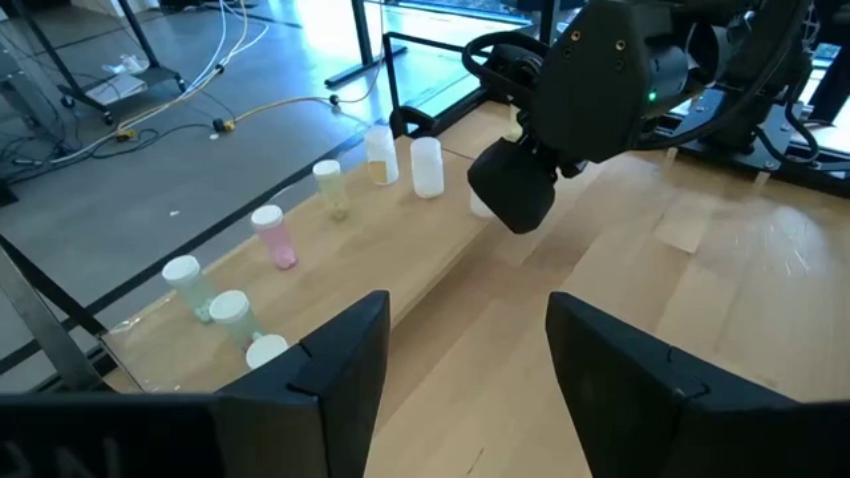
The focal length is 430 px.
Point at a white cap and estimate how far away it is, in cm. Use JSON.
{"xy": [231, 306], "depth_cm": 30.8}
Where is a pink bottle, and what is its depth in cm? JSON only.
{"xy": [267, 218], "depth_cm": 38.0}
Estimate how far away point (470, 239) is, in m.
0.430
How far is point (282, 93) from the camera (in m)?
2.859
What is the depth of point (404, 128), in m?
0.661
